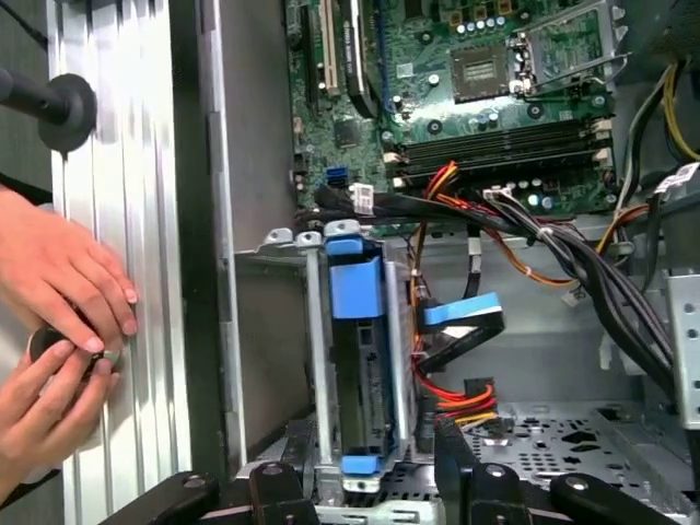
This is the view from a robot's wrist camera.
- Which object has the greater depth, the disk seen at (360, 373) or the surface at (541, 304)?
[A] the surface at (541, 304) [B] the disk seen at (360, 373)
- [A] the surface at (541, 304)
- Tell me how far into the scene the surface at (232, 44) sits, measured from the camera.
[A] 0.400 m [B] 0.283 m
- [B] 0.283 m
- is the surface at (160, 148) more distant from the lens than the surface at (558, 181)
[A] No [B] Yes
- [B] Yes
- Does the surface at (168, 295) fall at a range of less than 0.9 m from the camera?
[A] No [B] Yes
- [B] Yes
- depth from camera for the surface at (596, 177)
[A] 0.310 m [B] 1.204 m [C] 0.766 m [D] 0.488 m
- [A] 0.310 m
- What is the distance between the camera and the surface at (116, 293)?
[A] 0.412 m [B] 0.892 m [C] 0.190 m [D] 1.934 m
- [A] 0.412 m
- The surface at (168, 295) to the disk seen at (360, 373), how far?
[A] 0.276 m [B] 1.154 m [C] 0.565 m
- [A] 0.276 m
